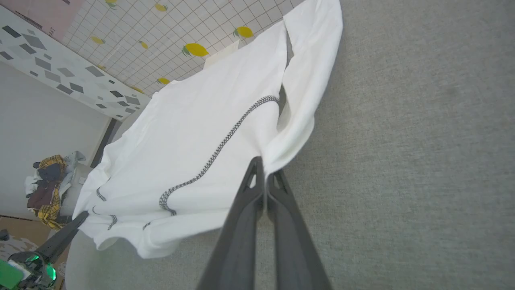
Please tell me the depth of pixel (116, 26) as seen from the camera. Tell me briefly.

Somewhere near 84.9 centimetres.

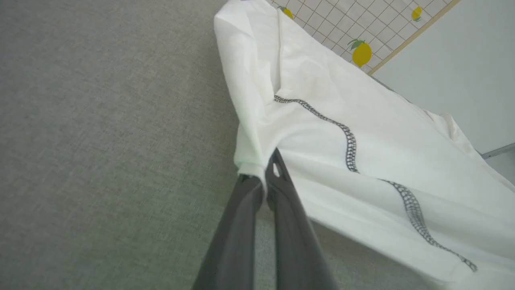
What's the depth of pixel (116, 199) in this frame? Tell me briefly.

Close to 11.4 centimetres.

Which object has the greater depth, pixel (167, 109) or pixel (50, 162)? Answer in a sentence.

I'd go with pixel (167, 109).

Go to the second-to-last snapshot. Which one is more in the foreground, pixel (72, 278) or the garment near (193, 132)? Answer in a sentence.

The garment near (193, 132) is in front.

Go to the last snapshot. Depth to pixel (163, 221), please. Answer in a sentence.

It's about 11.9 centimetres away.

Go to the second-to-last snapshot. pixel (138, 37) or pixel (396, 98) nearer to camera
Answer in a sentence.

The nearer one is pixel (396, 98).

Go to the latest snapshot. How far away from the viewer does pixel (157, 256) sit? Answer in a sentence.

The camera is 11.1 centimetres from pixel (157, 256).

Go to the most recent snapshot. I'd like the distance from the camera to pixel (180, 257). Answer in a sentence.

Pixel (180, 257) sits about 11.5 centimetres away.

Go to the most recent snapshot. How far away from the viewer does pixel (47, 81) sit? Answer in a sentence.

It's about 12.5 centimetres away.

